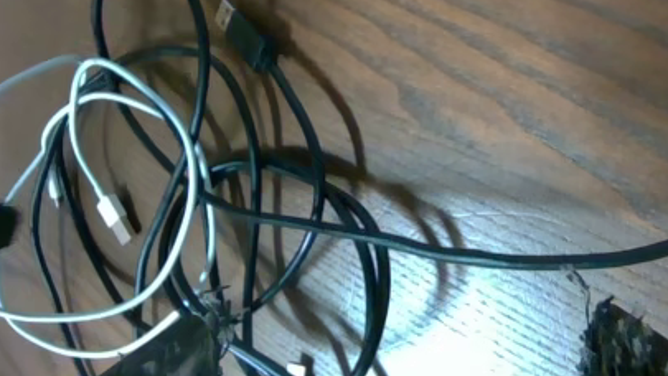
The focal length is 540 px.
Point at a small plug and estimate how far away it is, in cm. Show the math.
Pixel: (111, 208)
Endpoints: (104, 197), (129, 242)
Size in pixels = sqrt((129 - 104)**2 + (242 - 197)**2) = 51 px
Real size ~ 2.7 cm
Depth = focal length * real size / size in pixels = 540 * 2.7 / 51 = 28.6 cm
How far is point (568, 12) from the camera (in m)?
0.185
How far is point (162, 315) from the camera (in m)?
0.280
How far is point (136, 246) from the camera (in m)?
0.287
